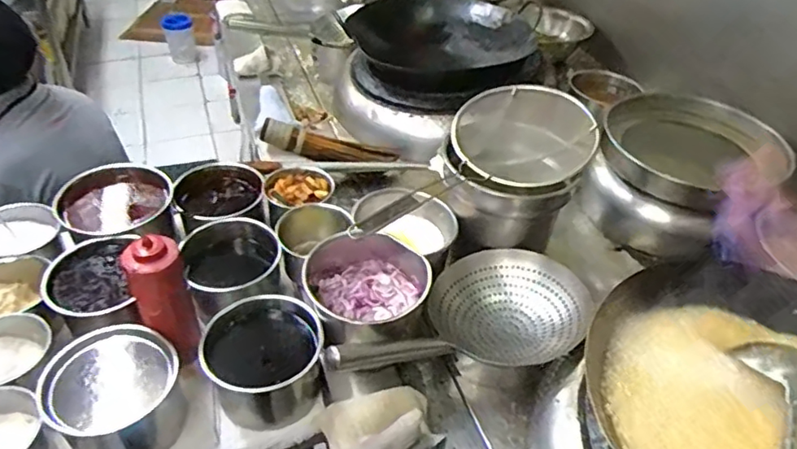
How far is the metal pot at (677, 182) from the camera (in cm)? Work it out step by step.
Edges: (587, 167), (796, 167)
Actual span ≈ 41.4 cm
Span in the image = 796 − 587 = 209 px
Focal length ≈ 580 px
Distance = focal length × actual span / span in the image = 580 × 41.4 / 209 = 114.9 cm
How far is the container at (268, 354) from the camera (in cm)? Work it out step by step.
Edges: (261, 294), (261, 431)
Actual span ≈ 18.4 cm
Span in the image = 431 − 294 = 137 px
Distance = focal length × actual span / span in the image = 580 × 18.4 / 137 = 77.9 cm
